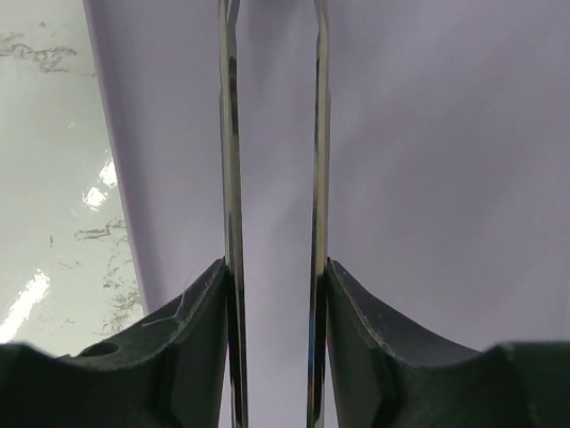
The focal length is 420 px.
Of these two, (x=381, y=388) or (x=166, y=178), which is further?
(x=166, y=178)

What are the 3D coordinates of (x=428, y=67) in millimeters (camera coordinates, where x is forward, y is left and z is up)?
(181, -63, 64)

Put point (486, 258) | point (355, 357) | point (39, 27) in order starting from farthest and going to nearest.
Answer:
point (486, 258) → point (39, 27) → point (355, 357)

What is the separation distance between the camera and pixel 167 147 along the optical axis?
19.2 cm

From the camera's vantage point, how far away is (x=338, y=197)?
19.7cm

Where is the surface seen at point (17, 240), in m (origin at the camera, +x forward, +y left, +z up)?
(0.208, 0.136, -0.014)

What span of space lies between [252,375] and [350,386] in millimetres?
147

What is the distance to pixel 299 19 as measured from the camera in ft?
0.579

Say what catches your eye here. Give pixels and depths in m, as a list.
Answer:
- lilac mat [453,169]: 0.193 m

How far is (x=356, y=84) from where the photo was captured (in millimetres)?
183

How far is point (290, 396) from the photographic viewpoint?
227mm

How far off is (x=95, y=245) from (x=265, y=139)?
0.335 ft

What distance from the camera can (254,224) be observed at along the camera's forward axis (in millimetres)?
201

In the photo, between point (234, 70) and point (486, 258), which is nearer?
point (234, 70)

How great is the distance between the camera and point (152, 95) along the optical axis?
18.5cm

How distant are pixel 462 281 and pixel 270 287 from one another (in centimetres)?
9.6

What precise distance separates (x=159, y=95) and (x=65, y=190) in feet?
0.223

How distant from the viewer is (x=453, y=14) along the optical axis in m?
0.175
